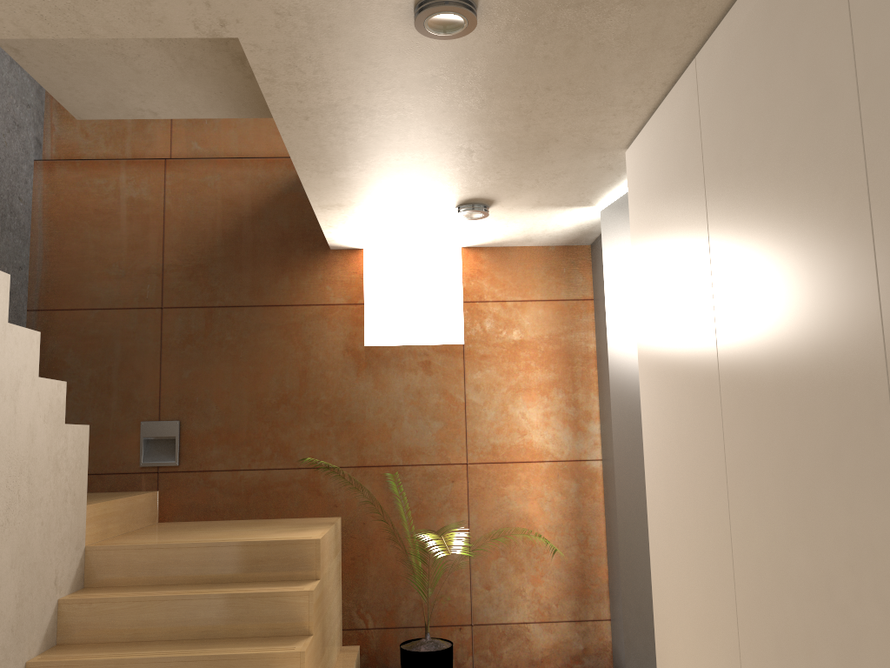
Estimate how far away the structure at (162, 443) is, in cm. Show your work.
Opposite edges: (159, 421), (159, 466)
Actual size ≈ 26.6 cm
Size in pixels = 466 - 421 = 45 px
Focal length ≈ 770 px
Depth = focal length × actual size / size in pixels = 770 × 26.6 / 45 = 455.2 cm
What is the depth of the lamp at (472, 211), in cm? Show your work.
Opposite edges: (457, 212), (488, 210)
Actual size ≈ 15.9 cm
Size in pixels = √((488 - 457)² + (212 - 210)²) = 31 px
Depth = focal length × actual size / size in pixels = 770 × 15.9 / 31 = 394.9 cm
